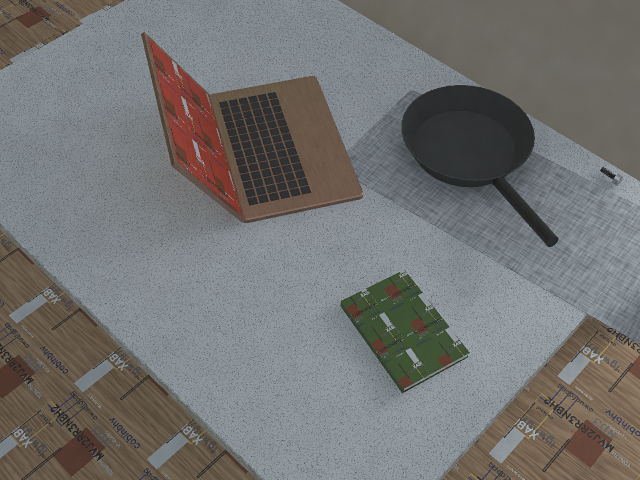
Prompt: Which object has the greater depth, the book @ (404, 330) or the pan @ (473, 142)?
Response: The pan.

Prompt: Which object has the greater depth, the laptop @ (253, 142) or point (422, 330)?
Response: The laptop @ (253, 142).

Prompt: Which object has the greater depth, point (84, 25) or point (107, 208)?
Response: Point (84, 25).

Prompt: Which object has the greater depth, point (42, 307) or point (217, 180)?
Response: Point (42, 307).

Prompt: What's the depth to point (514, 90)? A rough figure will do. Don't use digits.
Response: Two hundred eight centimetres.

Prompt: Compute the norm of the vector from the pan @ (473, 142) to point (562, 413). A rough figure will do. Don't use digits.
Response: Eighty-three centimetres.

Prompt: Given 100 centimetres, is point (562, 413) nearer the camera than that? Reply YES or NO.
Response: NO.

